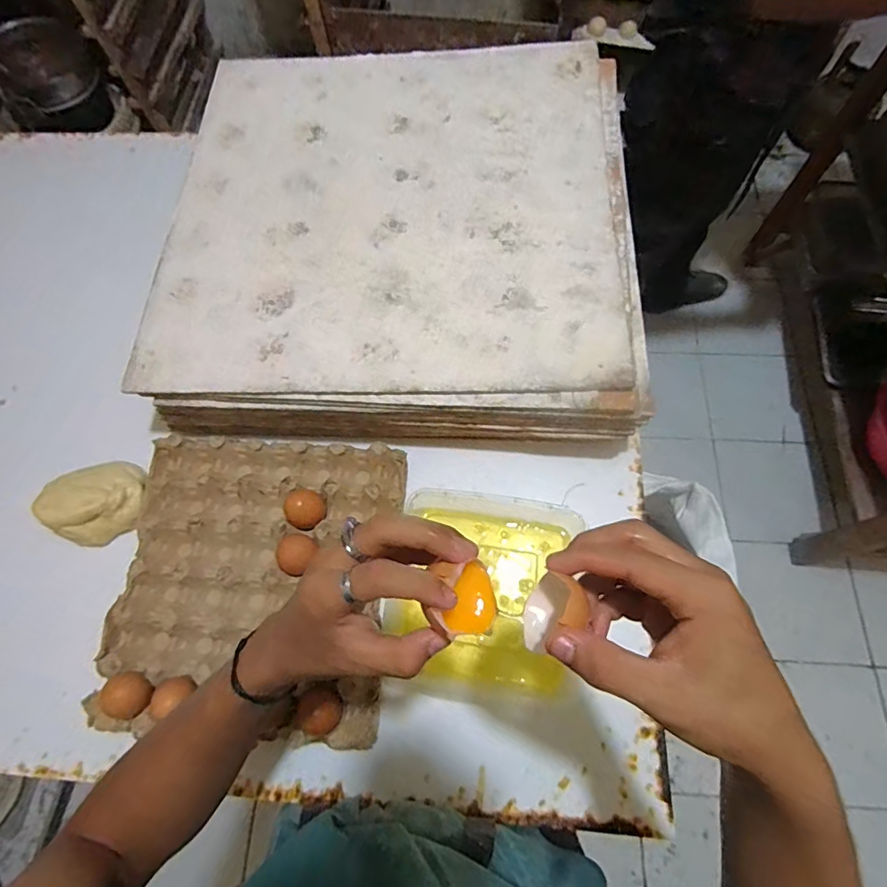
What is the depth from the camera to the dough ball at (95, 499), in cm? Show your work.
Edge pixels: (31, 505), (142, 504)
Real size parallel to the image plane ~ 13.5 cm
Size in the image = sqrt((142 - 31)**2 + (505 - 504)**2) = 111 px
Focal length ~ 490 px
Depth = focal length * real size / size in the image = 490 * 13.5 / 111 = 59.6 cm
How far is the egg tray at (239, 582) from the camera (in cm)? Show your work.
Edge pixels: (101, 675), (403, 454)
Real size parallel to the image plane ~ 42.9 cm
Size in the image = sqrt((403 - 101)**2 + (675 - 454)**2) = 374 px
Depth = focal length * real size / size in the image = 490 * 42.9 / 374 = 56.2 cm
